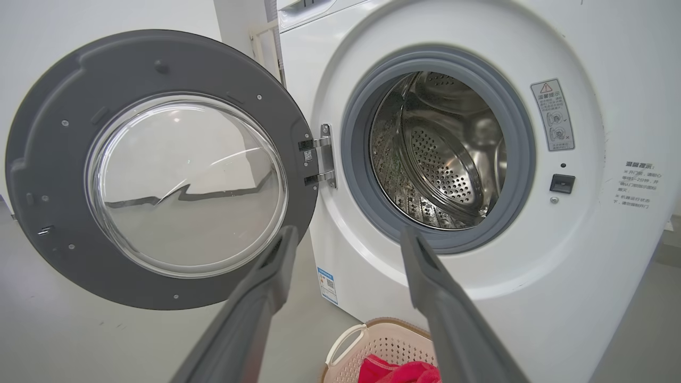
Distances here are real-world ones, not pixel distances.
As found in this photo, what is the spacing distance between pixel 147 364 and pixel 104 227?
465 millimetres

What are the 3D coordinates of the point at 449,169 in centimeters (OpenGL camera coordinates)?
(31.1, 5.6, -70.9)

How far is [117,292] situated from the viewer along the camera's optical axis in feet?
1.278

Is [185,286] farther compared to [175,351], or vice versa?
[175,351]

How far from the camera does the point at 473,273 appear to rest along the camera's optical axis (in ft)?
1.381

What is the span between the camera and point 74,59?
31.4 centimetres

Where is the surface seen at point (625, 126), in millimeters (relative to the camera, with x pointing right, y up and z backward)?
(281, 62, -236)

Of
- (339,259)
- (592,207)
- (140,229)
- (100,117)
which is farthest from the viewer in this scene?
(339,259)

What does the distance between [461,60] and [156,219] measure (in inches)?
19.35

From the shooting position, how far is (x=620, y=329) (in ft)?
0.943

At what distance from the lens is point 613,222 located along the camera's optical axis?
0.870 ft

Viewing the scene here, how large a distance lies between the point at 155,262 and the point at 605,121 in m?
0.611

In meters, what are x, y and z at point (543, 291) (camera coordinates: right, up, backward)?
(0.276, -0.135, -0.336)

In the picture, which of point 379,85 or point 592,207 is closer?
point 592,207

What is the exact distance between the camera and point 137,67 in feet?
1.123

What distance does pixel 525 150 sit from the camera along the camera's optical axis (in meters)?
0.314

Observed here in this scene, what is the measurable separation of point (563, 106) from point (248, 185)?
451 mm

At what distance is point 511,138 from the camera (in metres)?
0.320

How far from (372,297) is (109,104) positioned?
1.928 ft

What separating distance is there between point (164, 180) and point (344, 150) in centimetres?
31.3

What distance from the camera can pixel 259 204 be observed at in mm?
480

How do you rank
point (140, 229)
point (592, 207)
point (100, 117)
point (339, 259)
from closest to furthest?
1. point (592, 207)
2. point (100, 117)
3. point (140, 229)
4. point (339, 259)

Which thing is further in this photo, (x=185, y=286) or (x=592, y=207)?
(x=185, y=286)
